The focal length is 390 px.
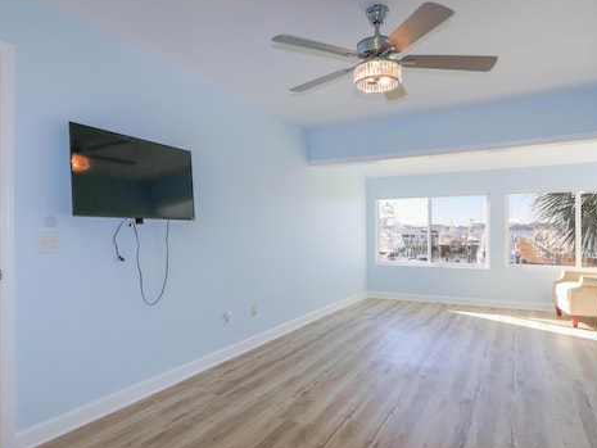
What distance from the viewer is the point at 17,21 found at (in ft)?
6.91

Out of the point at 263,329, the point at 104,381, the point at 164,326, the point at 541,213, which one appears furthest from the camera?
the point at 541,213

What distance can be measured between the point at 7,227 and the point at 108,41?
1420 millimetres

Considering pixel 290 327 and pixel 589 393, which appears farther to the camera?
pixel 290 327

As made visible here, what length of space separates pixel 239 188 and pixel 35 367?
2269mm

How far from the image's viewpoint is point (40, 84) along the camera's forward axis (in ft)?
7.24

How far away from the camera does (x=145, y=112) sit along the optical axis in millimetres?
2880

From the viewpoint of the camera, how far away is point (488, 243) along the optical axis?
6452 mm

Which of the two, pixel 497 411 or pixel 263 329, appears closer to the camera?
pixel 497 411

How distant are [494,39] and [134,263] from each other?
2.98 meters

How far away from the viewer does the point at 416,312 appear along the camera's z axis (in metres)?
5.80

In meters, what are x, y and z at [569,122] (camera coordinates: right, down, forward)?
(2.62, -0.98, 3.86)

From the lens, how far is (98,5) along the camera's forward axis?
227 centimetres

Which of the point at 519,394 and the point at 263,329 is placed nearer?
the point at 519,394

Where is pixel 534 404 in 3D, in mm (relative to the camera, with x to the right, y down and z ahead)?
(1650, 1268, 2761)

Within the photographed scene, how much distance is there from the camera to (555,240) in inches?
243

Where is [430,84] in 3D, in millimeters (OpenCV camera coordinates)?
(1180, -1252, 3528)

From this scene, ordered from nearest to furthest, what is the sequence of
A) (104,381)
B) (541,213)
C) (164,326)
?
(104,381), (164,326), (541,213)

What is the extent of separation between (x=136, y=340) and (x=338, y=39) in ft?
8.42

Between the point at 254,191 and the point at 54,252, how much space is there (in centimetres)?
213

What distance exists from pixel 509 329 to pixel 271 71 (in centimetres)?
414

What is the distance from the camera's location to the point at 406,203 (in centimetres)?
722

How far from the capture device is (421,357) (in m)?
3.76
